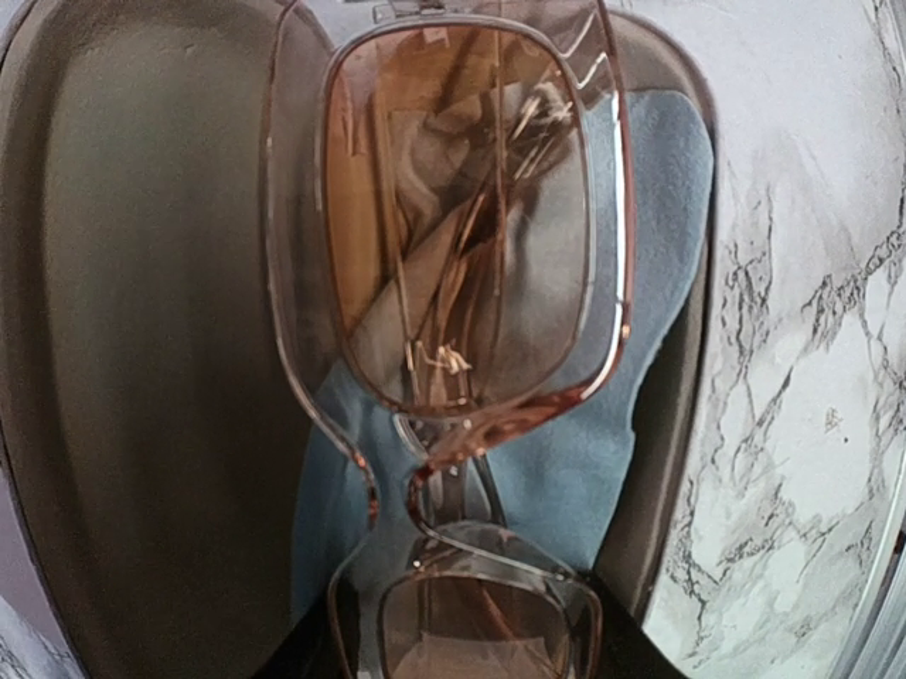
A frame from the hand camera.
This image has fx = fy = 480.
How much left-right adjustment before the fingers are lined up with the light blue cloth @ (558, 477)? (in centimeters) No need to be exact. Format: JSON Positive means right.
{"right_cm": 2}

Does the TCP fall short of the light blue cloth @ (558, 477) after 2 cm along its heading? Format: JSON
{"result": false}

